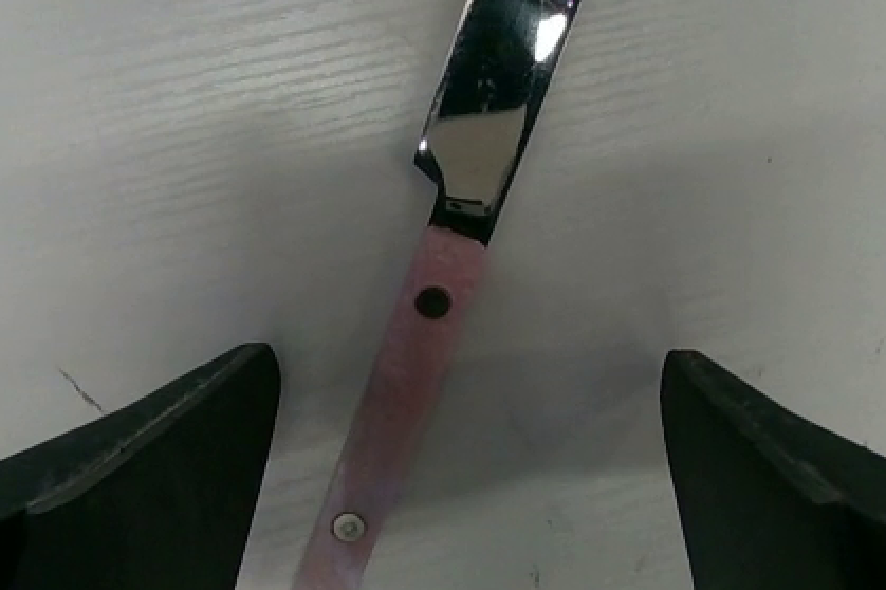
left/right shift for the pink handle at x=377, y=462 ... 0.7 in to the left
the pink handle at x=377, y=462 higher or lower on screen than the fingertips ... lower
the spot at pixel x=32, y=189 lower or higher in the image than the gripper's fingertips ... higher
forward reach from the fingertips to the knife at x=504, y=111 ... 1.0 in
